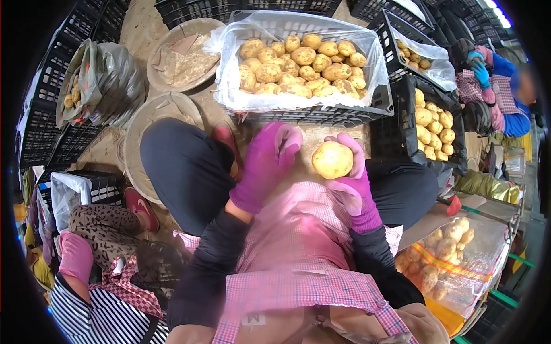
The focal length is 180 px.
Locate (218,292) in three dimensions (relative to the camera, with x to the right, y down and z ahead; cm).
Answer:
(-9.7, 18.0, 21.0)

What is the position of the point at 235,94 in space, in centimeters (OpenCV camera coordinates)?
(-10.8, -18.4, 37.3)

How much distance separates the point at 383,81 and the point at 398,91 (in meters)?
0.116

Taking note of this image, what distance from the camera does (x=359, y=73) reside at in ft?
1.683

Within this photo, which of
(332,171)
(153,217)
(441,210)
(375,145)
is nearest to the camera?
(332,171)

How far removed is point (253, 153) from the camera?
0.258 meters

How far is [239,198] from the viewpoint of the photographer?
26.6cm

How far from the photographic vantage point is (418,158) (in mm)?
447

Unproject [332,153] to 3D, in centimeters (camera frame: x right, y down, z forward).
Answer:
(7.4, -2.8, 25.2)

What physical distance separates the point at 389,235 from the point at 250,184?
33.3 centimetres

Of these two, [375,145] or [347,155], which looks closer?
[347,155]

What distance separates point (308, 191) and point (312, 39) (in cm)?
50.0

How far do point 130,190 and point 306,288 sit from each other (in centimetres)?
80.3

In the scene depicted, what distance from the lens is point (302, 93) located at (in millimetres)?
440

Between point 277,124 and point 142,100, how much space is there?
0.704 m

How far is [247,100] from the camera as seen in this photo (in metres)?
0.380

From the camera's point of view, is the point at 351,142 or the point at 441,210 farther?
the point at 441,210

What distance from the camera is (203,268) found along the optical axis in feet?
0.850

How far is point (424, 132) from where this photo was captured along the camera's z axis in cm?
53.1

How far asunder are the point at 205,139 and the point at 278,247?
0.254m

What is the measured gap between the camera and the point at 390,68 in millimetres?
512

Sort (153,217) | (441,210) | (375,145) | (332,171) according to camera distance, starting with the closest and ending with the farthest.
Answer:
(332,171) → (441,210) → (153,217) → (375,145)
